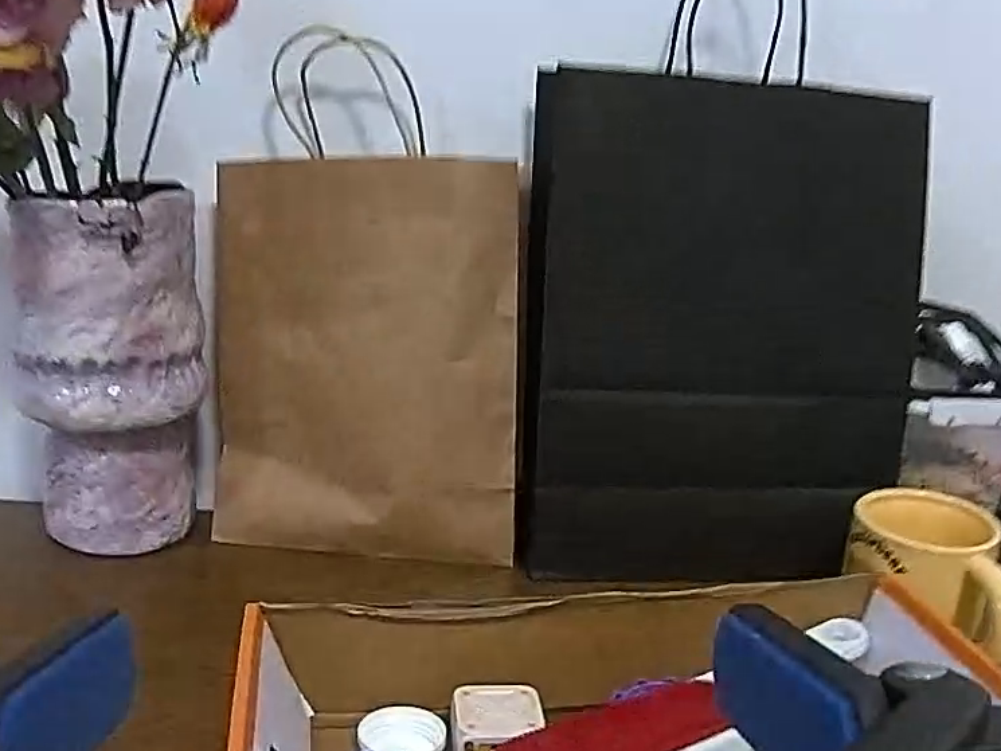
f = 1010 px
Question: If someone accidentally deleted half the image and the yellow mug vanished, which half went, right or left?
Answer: right

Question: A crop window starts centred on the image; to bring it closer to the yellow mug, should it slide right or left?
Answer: right

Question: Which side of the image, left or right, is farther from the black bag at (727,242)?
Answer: left

